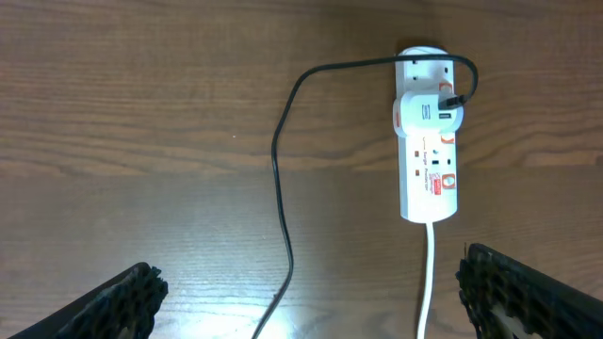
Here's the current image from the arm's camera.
| fingertips → the white adapter at <426, 123> | 0.280 m |
